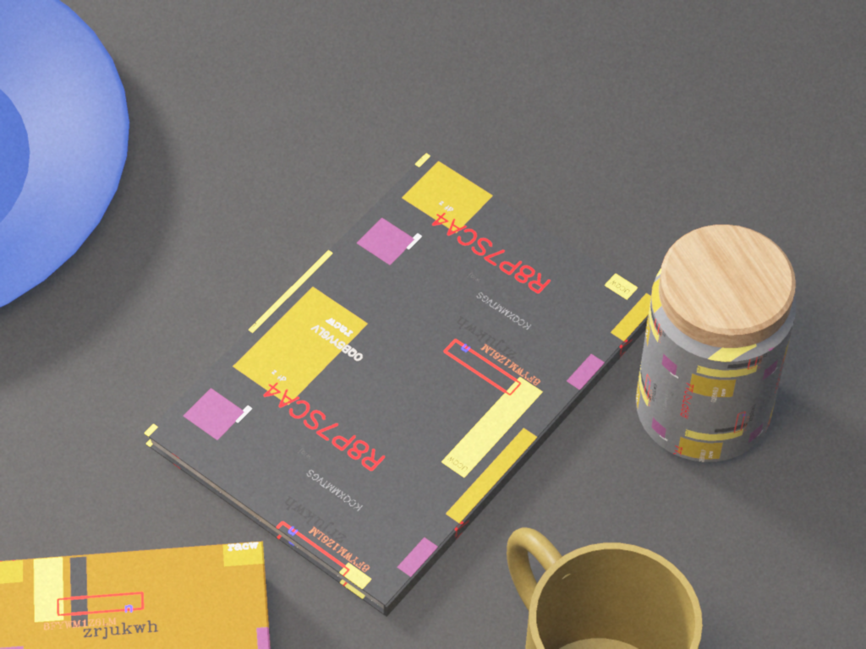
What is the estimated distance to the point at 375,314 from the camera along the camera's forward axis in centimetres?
130.9

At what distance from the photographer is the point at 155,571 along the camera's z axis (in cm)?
119.6

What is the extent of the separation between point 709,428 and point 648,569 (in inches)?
4.54

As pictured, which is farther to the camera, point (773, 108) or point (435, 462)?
point (773, 108)

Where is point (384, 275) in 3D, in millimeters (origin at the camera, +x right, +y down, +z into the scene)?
(-25, -25, 1323)

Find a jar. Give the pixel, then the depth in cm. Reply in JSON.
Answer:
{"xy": [715, 342], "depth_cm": 118.8}

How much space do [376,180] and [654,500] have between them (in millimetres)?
238

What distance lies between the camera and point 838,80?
1.414 metres

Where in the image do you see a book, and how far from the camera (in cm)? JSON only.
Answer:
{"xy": [402, 381], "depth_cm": 128.7}

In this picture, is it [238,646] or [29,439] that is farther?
[29,439]

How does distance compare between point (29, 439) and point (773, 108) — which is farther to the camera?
point (773, 108)

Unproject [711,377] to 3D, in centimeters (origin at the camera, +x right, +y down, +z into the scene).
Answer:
(13.0, 2.5, 120.7)

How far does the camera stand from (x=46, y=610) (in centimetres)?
118.4

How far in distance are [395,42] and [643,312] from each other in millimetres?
225

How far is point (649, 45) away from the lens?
142.5 cm

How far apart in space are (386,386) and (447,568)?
101 mm

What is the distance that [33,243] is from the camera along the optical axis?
1327mm

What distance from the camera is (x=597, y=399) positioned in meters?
1.296

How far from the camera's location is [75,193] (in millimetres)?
1343
